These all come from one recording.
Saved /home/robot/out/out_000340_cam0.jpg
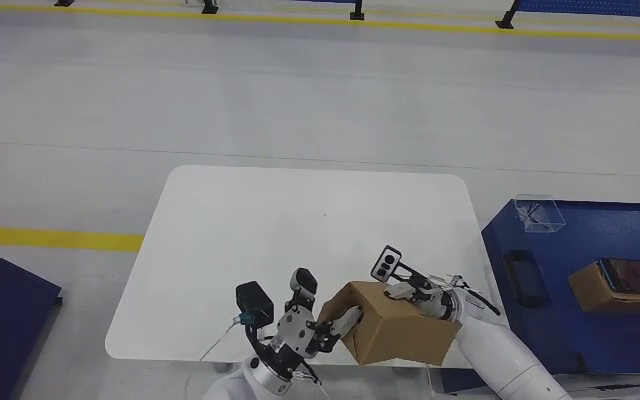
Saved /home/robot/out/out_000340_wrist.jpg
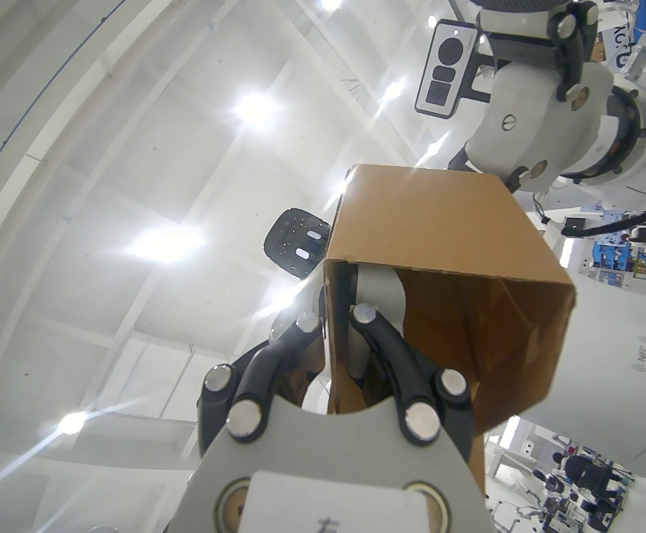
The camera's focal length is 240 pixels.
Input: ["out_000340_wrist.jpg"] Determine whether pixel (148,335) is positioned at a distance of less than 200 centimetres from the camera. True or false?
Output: False.
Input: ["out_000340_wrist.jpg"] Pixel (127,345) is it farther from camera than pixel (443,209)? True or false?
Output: True.
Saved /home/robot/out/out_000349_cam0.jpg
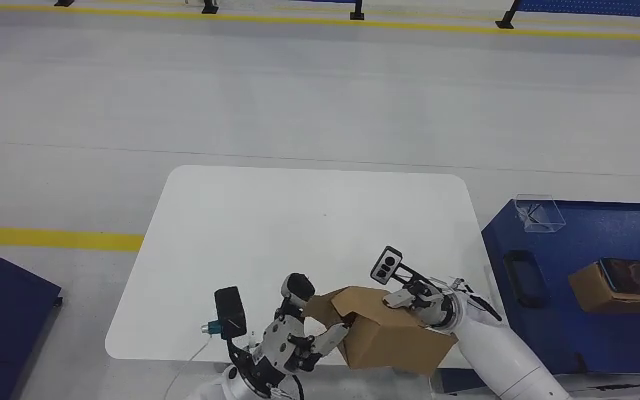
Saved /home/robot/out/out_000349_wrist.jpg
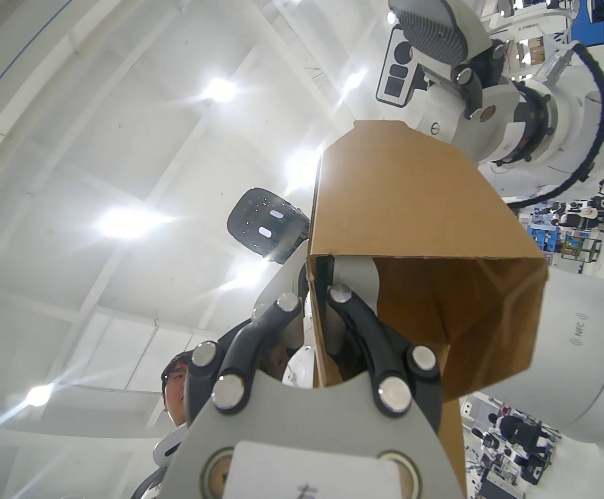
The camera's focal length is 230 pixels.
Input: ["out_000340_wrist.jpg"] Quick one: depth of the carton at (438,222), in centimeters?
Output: 10 centimetres.
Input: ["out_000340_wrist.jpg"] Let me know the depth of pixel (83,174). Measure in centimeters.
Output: 328 centimetres.
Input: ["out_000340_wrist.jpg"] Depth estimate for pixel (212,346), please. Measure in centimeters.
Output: 477 centimetres.
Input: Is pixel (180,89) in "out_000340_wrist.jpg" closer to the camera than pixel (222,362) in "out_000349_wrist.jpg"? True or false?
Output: False.
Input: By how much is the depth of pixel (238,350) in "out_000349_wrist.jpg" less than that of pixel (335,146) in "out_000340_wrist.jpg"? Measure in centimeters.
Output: 462 centimetres.
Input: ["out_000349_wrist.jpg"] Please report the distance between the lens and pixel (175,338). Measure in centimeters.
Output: 439 centimetres.
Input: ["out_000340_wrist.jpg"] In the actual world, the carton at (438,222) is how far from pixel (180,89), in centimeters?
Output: 486 centimetres.
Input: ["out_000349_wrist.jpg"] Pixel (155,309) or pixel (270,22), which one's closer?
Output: Pixel (270,22).
